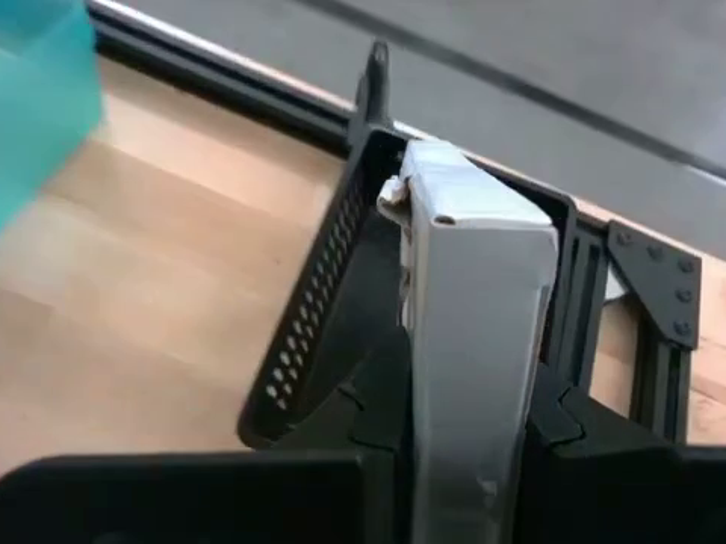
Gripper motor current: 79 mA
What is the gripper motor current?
The gripper motor current is 79 mA.

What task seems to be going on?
The gripper seems to be moving a white box into or out of a black tray.

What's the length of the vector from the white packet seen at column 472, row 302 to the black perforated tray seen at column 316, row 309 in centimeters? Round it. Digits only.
17

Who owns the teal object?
Can't tell from the photo.

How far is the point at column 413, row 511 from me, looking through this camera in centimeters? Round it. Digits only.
7

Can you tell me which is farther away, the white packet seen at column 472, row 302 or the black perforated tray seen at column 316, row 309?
black perforated tray

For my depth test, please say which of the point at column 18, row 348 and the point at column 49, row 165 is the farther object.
point at column 49, row 165

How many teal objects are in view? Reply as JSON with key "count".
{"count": 1}

